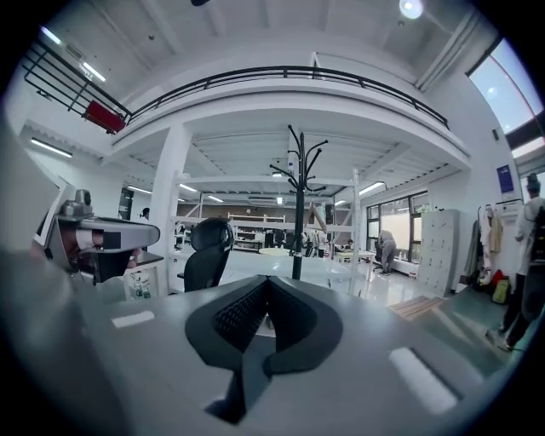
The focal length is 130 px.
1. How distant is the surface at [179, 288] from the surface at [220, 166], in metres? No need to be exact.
2.86 metres
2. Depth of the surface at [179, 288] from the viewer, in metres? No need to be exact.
1.18 metres
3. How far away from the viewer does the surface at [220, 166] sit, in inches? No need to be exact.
121 inches
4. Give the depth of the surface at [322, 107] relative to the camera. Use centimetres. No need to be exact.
107 centimetres
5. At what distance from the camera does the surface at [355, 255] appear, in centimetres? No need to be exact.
100 centimetres
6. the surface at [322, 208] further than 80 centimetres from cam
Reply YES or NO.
YES
